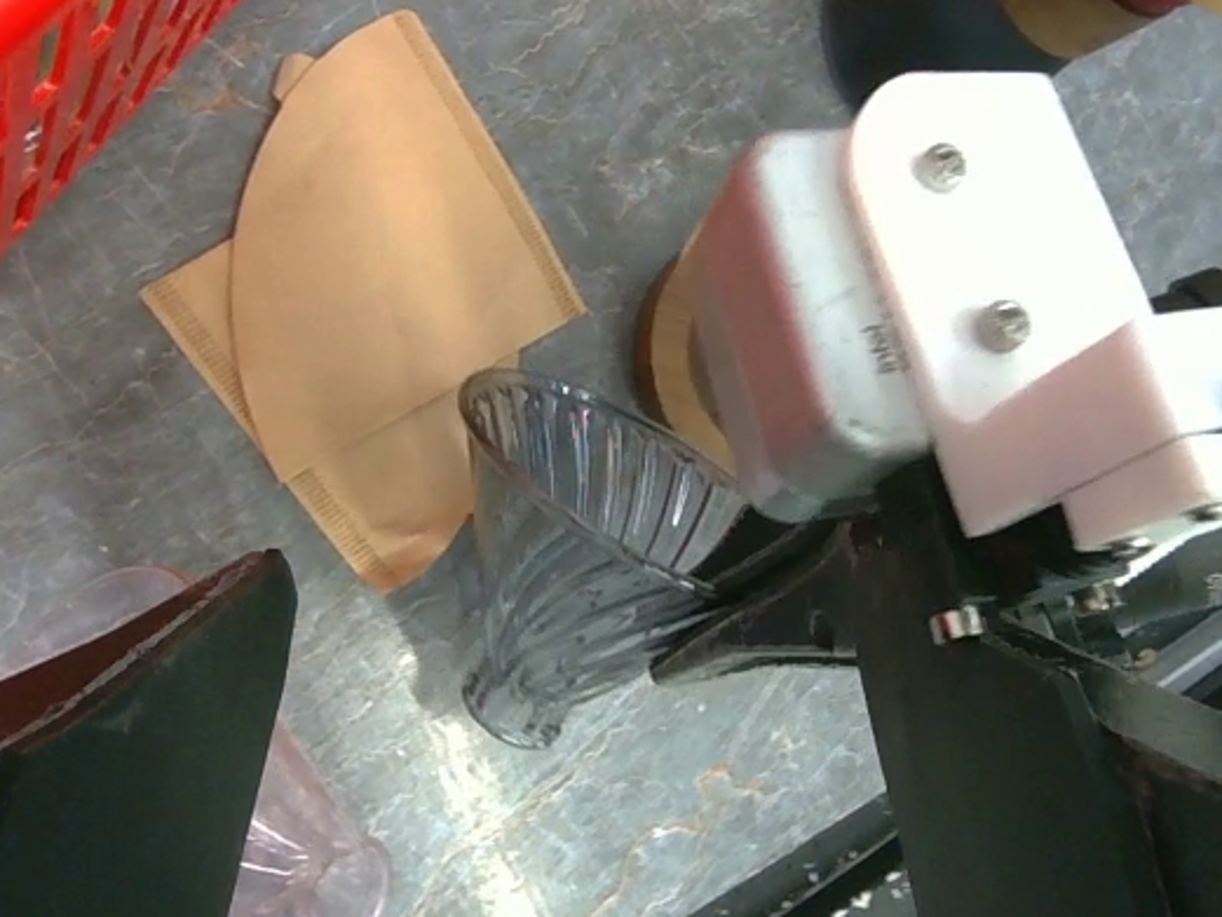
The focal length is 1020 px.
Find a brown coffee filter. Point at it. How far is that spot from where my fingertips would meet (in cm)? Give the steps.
Where the fingertips would meet: pixel (571, 577), depth ≈ 14.9 cm
Brown coffee filter: pixel (383, 320), depth ≈ 31.3 cm
Forward = object depth - fingertip depth = 31.3 - 14.9 = 16.4 cm
Right of the fingertips ≈ -6.0 cm
Down from the fingertips ≈ -5.9 cm
Distance = √(forward² + right² + down²) = √(16.4² + (-6.0)² + (-5.9)²) = 18.4 cm
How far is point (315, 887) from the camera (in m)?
0.289
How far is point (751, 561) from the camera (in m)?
0.217
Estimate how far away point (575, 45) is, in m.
0.356
